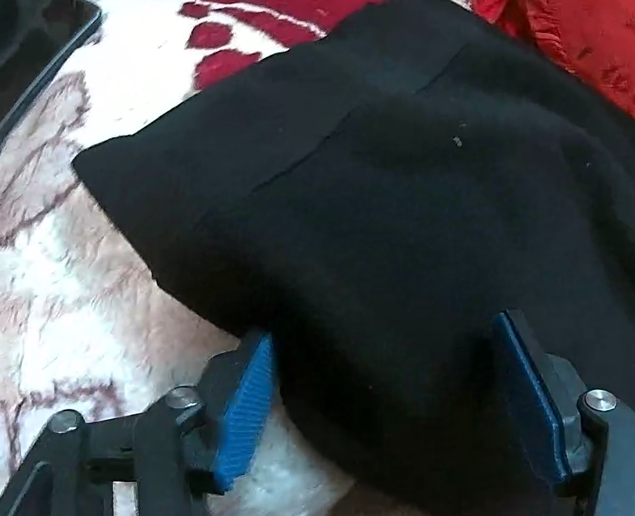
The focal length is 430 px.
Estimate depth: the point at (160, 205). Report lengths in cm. 11.9 centimetres
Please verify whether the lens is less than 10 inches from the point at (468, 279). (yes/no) yes
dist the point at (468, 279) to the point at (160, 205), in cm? 9.3 centimetres
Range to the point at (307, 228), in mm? 119 millimetres
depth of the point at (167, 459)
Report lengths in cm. 6.7 centimetres
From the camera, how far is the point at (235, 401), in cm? 8.5 centimetres
